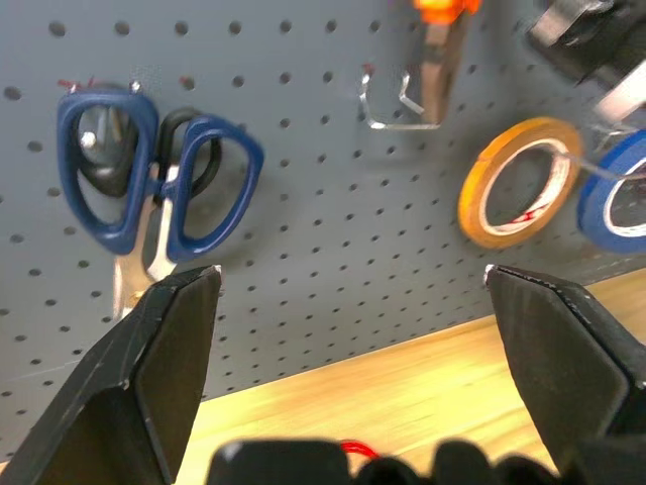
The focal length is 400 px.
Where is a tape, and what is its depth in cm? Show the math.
Location: (552, 135)
Edge pixels: (473, 240), (565, 122)
Apparent span = sqrt((565 - 473)^2 + (240 - 122)^2) = 150 px
Real span ≈ 10.4 cm
Depth = focal length * real span / apparent span = 400 * 10.4 / 150 = 27.7 cm
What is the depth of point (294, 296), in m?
0.315
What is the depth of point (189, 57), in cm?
18.6
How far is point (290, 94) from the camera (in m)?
0.215
